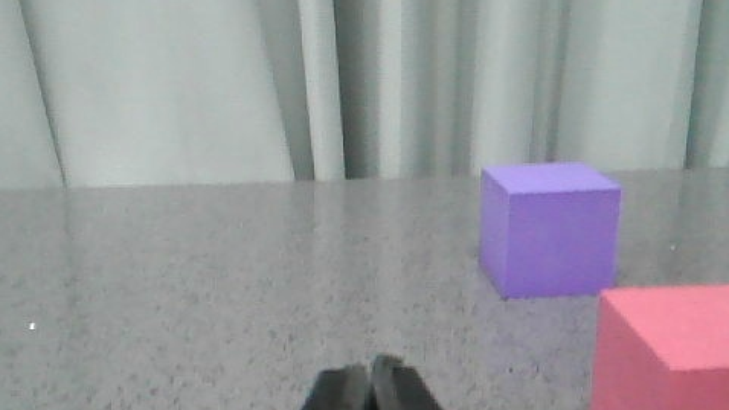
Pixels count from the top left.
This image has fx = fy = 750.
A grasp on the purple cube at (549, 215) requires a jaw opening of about 8 centimetres.
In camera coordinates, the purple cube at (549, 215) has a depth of 39 centimetres.
